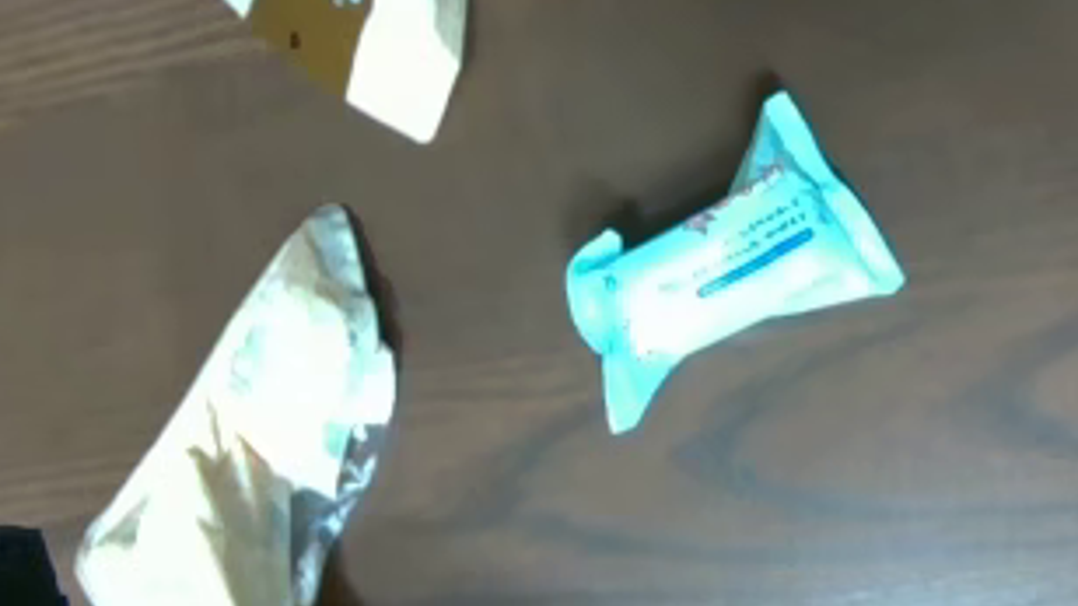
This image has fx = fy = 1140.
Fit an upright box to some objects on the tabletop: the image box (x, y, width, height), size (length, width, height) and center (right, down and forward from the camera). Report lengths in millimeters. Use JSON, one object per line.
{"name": "light blue candy wrapper", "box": [567, 91, 336, 343], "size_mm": [122, 80, 49], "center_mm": [66, -15, 435]}

